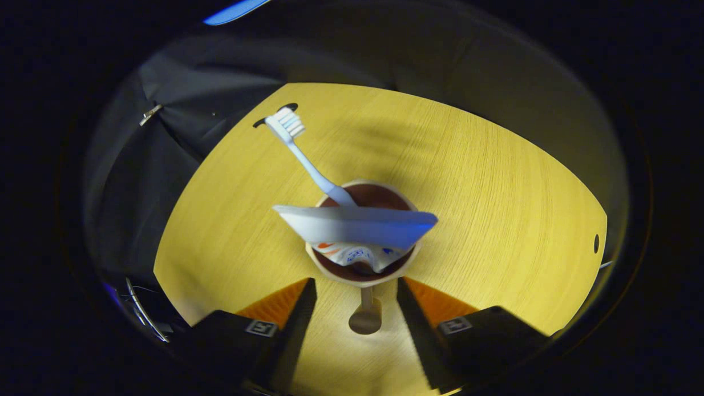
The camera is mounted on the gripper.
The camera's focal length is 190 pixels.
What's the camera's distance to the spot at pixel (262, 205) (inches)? Roughly 10.4 inches from the viewpoint.
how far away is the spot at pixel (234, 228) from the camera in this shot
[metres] It's roughly 0.255 metres from the lens.
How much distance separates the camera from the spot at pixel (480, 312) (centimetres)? Estimated at 6.2 centimetres.
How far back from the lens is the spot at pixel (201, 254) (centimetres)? It's roughly 24.4 centimetres from the lens.
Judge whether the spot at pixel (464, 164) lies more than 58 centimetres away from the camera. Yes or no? No.
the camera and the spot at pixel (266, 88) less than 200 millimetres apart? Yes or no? No.
